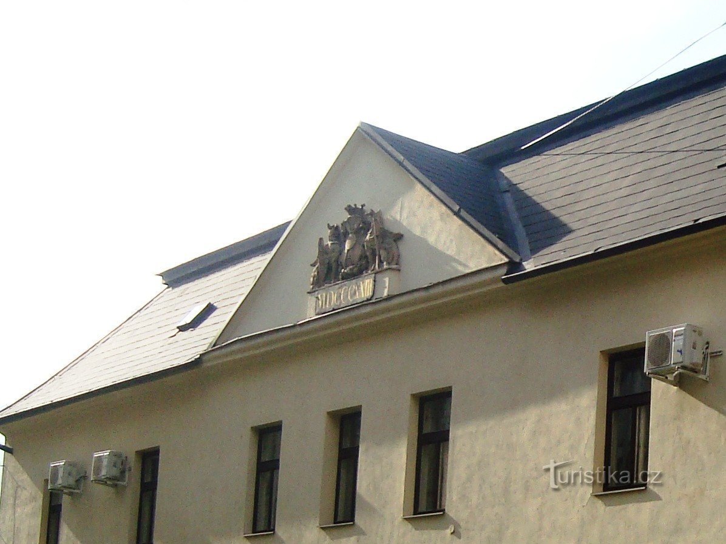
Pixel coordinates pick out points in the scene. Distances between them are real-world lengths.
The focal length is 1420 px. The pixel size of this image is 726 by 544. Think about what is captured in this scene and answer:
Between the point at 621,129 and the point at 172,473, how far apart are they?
30.6 ft

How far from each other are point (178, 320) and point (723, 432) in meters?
13.3

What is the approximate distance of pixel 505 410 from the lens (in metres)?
16.5

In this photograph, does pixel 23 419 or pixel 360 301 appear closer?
pixel 360 301

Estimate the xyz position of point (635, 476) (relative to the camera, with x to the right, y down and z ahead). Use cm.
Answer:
(284, 214, 1485)

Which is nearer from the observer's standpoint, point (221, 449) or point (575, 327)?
point (575, 327)

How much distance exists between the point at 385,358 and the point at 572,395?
3.60m

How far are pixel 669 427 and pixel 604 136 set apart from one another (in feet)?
15.2

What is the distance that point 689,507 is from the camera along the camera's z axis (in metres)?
13.9

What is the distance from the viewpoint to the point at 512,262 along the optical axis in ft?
54.1

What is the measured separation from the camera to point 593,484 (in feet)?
49.3

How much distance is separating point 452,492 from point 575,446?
6.96 ft

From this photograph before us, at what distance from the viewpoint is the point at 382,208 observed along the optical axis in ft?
62.4

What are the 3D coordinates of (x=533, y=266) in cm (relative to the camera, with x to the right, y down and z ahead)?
(194, -6, 1619)

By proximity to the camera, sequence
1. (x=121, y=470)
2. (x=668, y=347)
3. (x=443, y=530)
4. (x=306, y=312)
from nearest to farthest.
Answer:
(x=668, y=347) < (x=443, y=530) < (x=306, y=312) < (x=121, y=470)

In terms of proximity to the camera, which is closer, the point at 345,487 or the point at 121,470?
the point at 345,487

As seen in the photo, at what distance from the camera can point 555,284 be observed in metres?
16.2

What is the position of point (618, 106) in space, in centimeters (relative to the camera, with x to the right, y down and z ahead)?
(320, -208, 1784)

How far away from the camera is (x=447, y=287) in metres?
17.3

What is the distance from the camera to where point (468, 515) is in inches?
652

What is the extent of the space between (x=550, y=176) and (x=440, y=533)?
15.3 ft

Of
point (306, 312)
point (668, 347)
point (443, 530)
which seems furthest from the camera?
point (306, 312)

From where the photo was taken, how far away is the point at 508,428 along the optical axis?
16.3m
